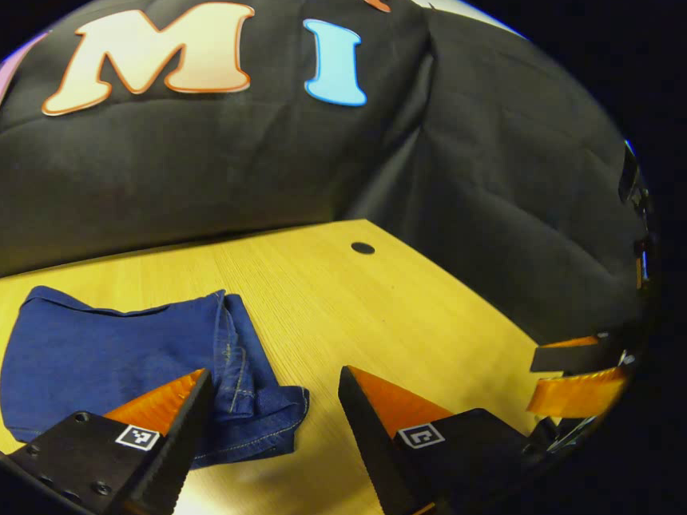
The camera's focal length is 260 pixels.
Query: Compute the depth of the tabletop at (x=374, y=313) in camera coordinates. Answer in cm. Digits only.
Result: 34.5
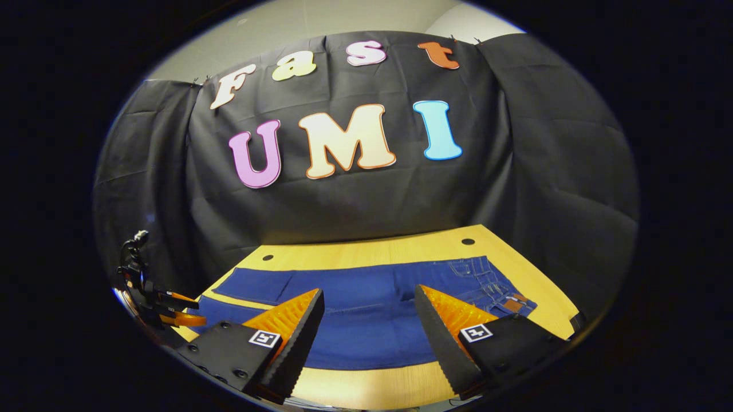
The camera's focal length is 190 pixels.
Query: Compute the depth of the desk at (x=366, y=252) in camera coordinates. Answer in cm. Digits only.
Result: 64.6
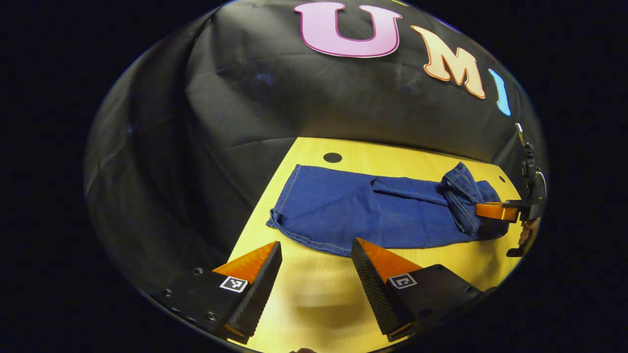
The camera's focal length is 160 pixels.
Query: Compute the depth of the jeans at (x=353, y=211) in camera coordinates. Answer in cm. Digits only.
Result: 27.7
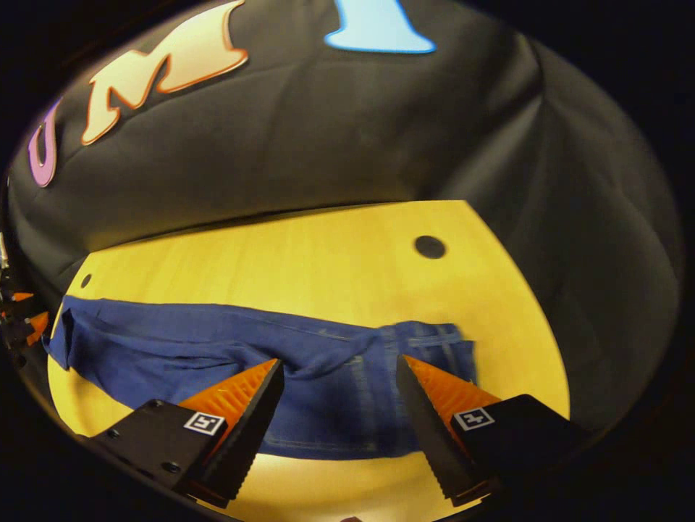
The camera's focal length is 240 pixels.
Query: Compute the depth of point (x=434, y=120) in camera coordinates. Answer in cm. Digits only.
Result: 32.2
